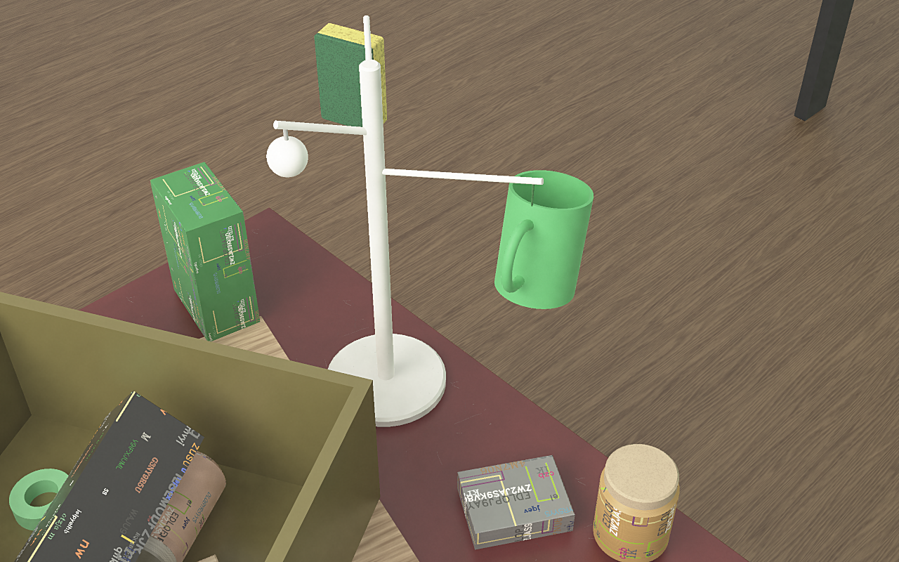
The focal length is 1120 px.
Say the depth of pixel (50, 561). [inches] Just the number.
34.7
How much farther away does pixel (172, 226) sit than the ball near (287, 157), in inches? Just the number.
10.4
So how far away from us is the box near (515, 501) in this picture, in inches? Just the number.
42.3
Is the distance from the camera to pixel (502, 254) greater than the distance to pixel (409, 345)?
no
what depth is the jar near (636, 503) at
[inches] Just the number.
39.0
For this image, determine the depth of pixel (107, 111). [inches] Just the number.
118.9
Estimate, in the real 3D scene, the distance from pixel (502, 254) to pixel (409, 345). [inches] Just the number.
10.2
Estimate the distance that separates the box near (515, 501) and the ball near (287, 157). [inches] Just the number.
15.6
